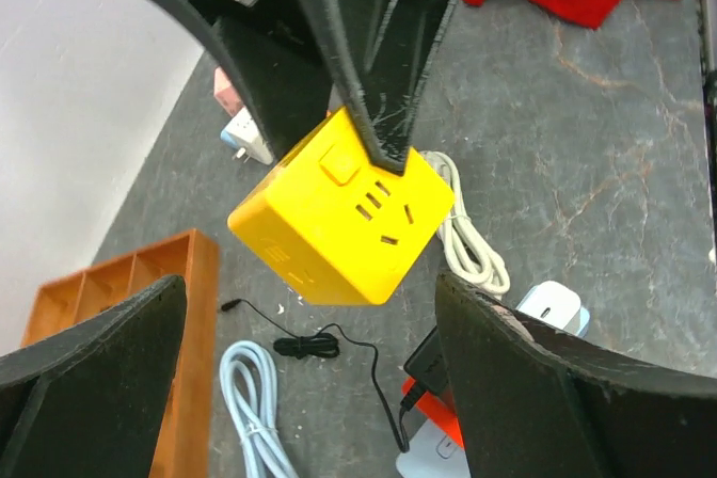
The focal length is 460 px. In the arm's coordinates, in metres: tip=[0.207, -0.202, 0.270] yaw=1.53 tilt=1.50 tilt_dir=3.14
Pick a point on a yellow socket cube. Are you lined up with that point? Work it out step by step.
Yellow socket cube: at (336, 220)
Going straight down, the gripper lands at: (429, 382)
Error right in the picture ≈ 0.009 m (measured in the arm's xy plane; from this camera angle, the point appears left of the landing spot)
Error up in the picture ≈ 0.024 m
Picture right, in the arm's axes = (cos(yaw), sin(yaw)) = (cos(1.53), sin(1.53)) = (0.041, 0.999)
Picture up, in the arm's axes = (-sin(yaw), cos(yaw)) = (-0.999, 0.041)
Move = error right * picture right + error up * picture up = 0.009 * (0.041, 0.999) + 0.024 * (-0.999, 0.041) = (-0.024, 0.010) m
Target = tip + move = (0.207, -0.202) + (-0.024, 0.010) = (0.183, -0.192) m
Distance to move = sqrt((-0.024)^2 + 0.010^2) = 0.026 m
Lined up (within 0.02 m)? 0.026 >= 0.02, so no
